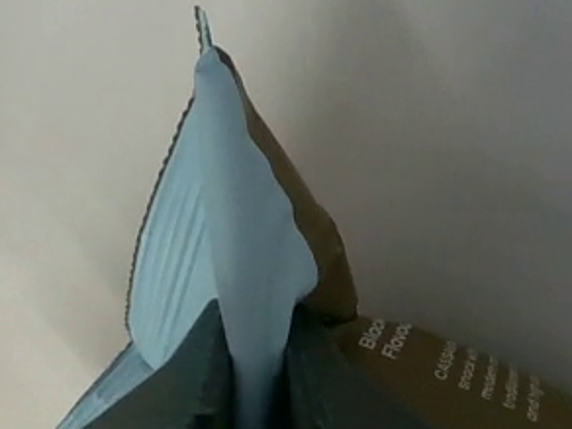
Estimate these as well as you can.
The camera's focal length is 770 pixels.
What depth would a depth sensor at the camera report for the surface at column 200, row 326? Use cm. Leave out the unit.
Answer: 12.6
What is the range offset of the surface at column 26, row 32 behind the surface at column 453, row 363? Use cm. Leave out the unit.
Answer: 8.3
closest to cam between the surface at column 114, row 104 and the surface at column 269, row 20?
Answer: surface at column 269, row 20
